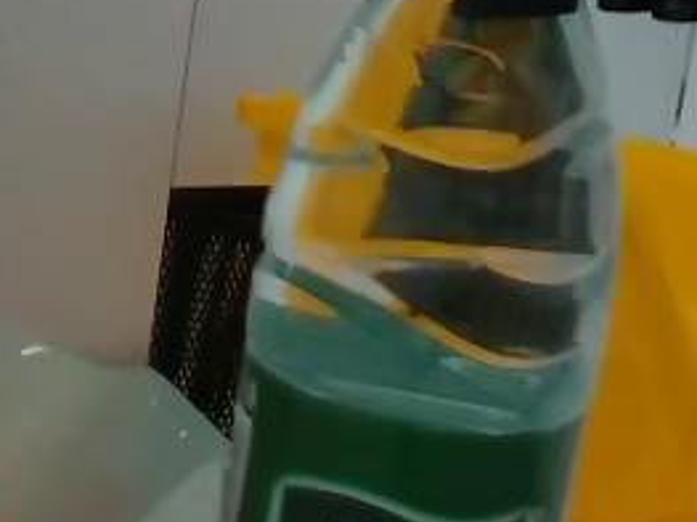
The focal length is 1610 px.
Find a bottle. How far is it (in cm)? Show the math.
Pixel: (430, 287)
Edges: (258, 267), (604, 321)
Size in the image = sqrt((604 - 258)^2 + (321 - 267)^2) = 350 px
Actual size ≈ 6.0 cm
Distance = focal length * actual size / size in the image = 1610 * 6.0 / 350 = 27.6 cm
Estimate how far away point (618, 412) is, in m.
0.52
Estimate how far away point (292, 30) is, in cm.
70.4
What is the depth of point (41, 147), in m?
0.61
